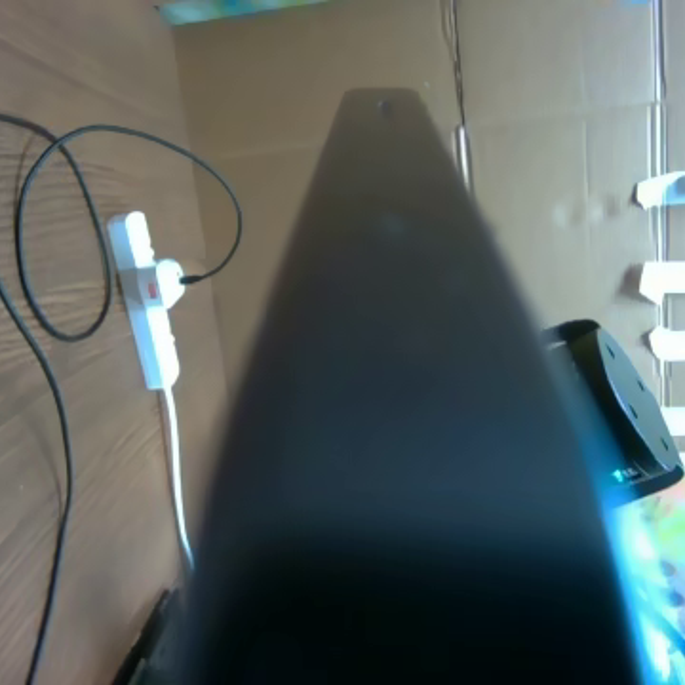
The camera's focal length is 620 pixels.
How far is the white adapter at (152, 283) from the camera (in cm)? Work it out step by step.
Actual size: about 20.6 cm
Edges: (134, 211), (176, 379)
Size in the image = sqrt((176 - 134)^2 + (379 - 211)^2) = 173 px
Depth = focal length * actual size / size in the image = 620 * 20.6 / 173 = 73.8 cm
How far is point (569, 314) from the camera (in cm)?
102.7
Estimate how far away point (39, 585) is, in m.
0.479
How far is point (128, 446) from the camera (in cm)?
66.6
